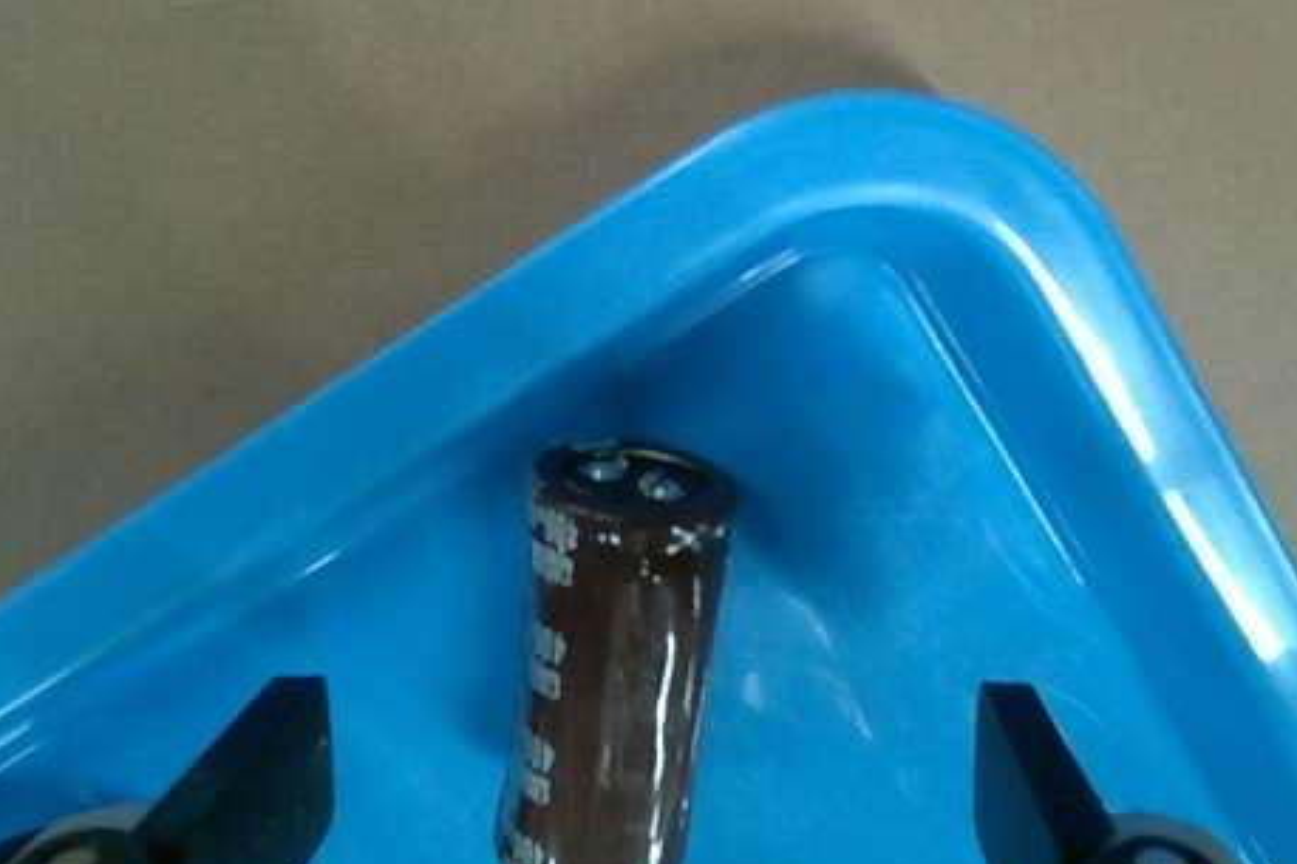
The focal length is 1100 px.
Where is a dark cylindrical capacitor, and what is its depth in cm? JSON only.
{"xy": [630, 514], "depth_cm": 14.2}
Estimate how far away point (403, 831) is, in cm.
18.2
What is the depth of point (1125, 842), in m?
0.110
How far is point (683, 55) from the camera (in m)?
0.158
